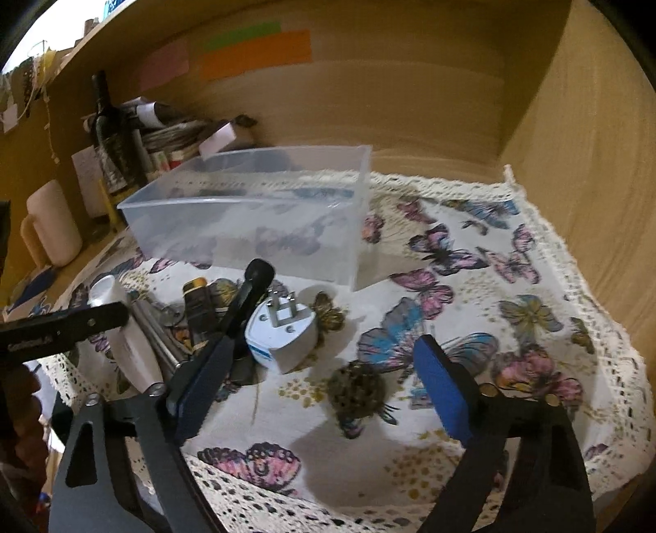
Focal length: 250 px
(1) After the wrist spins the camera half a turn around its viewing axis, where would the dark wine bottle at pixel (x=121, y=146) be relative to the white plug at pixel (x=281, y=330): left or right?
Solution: Right
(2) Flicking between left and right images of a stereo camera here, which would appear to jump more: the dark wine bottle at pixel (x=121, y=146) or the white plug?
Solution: The white plug
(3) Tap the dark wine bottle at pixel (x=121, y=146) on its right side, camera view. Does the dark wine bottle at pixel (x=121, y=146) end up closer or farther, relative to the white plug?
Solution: Farther
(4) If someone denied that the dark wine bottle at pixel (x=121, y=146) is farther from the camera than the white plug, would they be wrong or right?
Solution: Wrong
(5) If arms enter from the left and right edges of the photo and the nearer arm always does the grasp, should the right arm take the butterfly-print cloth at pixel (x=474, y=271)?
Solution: Yes
